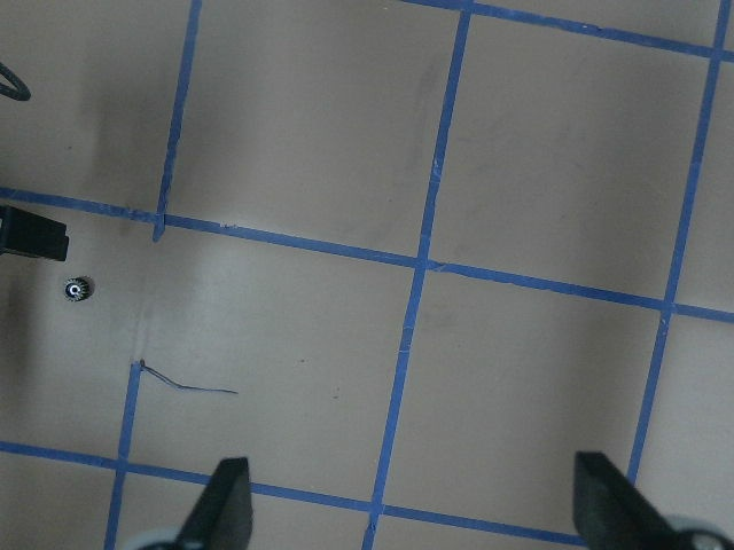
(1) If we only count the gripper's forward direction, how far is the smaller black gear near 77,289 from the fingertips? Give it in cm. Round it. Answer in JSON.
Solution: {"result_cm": 33}
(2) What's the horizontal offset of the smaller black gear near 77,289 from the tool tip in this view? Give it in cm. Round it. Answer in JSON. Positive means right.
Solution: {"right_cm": -28}
